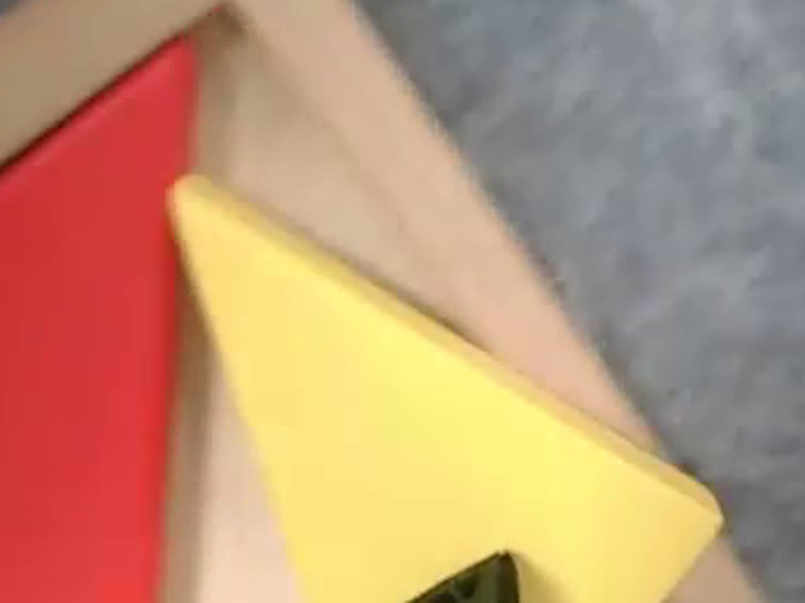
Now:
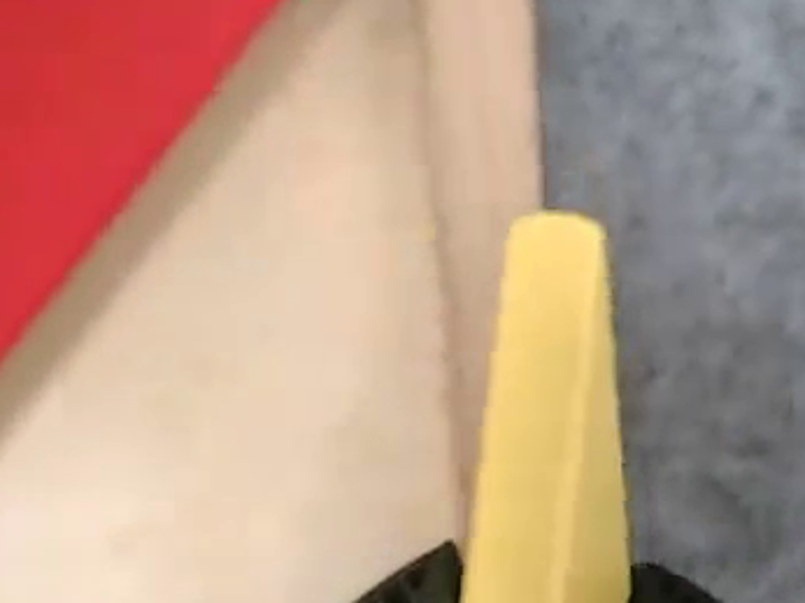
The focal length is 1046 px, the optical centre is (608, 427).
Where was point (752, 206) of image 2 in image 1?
[740, 225]
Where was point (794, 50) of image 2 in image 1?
[750, 78]
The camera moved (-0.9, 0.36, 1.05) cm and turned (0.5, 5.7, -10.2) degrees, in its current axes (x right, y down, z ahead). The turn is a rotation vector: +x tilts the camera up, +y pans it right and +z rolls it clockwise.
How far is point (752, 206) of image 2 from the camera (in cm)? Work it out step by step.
In image 1: (740, 225)
Lens distortion: small
Without the rotation = (740, 225) rotated by (-0.5, -5.7, 10.2) degrees = (668, 253)
Parallax in x = 668 - 752 = -84 px
Pixels from centre = 668 - 608 = 60 px
Depth = (focal length × move right - pixels from centre × move ahead) / parallax = (1046 × (-0.9) - 60 × 1.05) / (-84) = (-941.4 - 63) / (-84) = -1004.4 / (-84) = 12.0 cm
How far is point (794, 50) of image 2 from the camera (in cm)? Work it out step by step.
In image 1: (750, 78)
Lens distortion: small
Without the rotation = (750, 78) rotated by (-0.5, -5.7, 10.2) degrees = (703, 113)
Parallax in x = 703 - 794 = -91 px
Pixels from centre = 703 - 608 = 95 px
Depth = (focal length × move right - pixels from centre × move ahead) / parallax = (1046 × (-0.9) - 95 × 1.05) / (-91) = (-941.4 - 99.75) / (-91) = -1041.15 / (-91) = 11.4 cm
